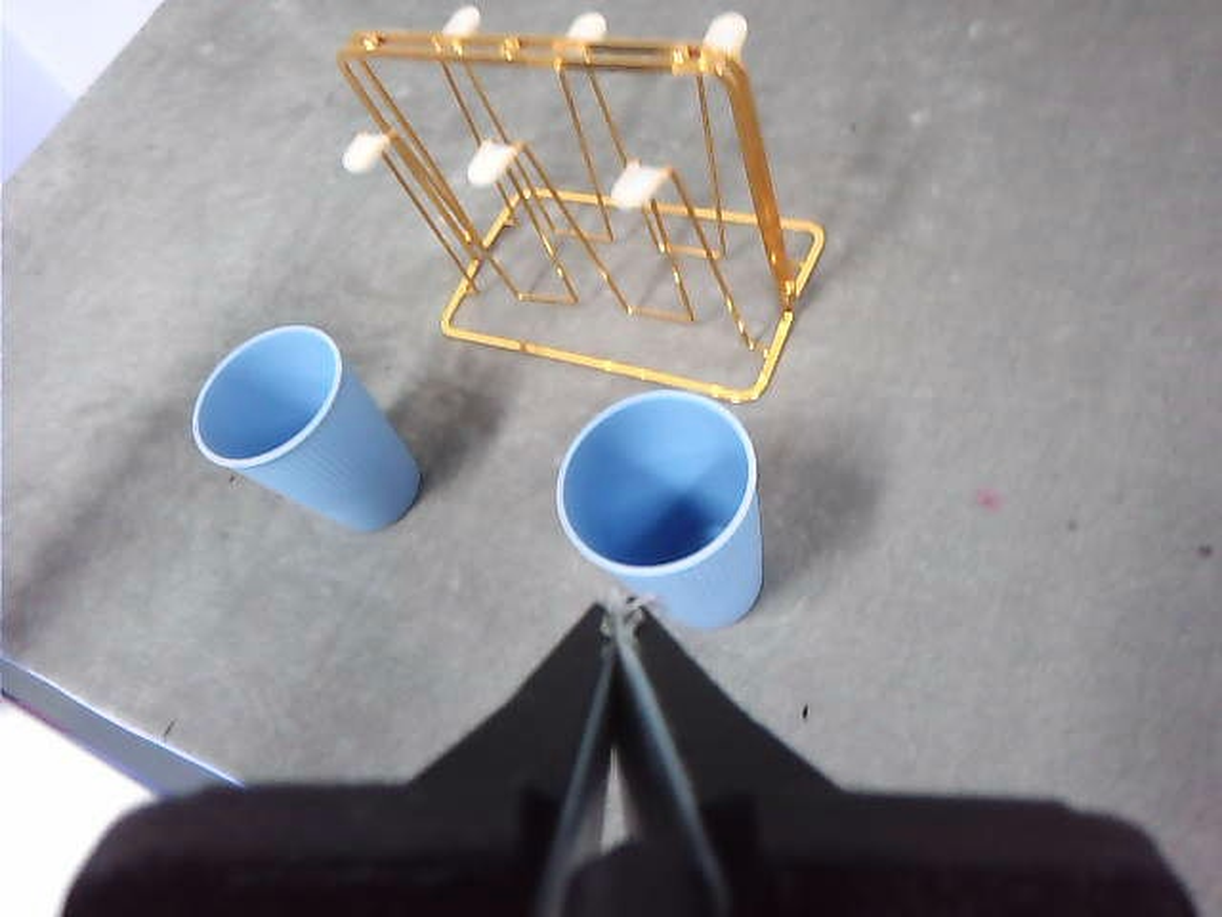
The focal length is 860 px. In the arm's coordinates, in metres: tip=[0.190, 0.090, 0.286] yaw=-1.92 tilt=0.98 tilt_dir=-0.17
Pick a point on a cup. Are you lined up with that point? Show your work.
Cup: pixel (665, 501)
Spot straight below the gripper: (795, 877)
Error right in the picture ≈ -0.042 m
Error up in the picture ≈ 0.158 m
Picture right, in the arm's axes = (cos(yaw), sin(yaw)) = (cos(-1.92), sin(-1.92)) = (-0.342, -0.940)
Picture up, in the arm's axes = (-sin(yaw), cos(yaw)) = (0.940, -0.342)
Move = error right * picture right + error up * picture up = -0.042 * (-0.342, -0.940) + 0.158 * (0.940, -0.342) = (0.163, -0.015) m
Goal = tip + move = (0.190, 0.090) + (0.163, -0.015) = (0.353, 0.075) m
Length of the move = sqrt(0.163^2 + (-0.015)^2) = 0.164 m
Lined up (within 0.02 m)? 0.164 >= 0.02, so no
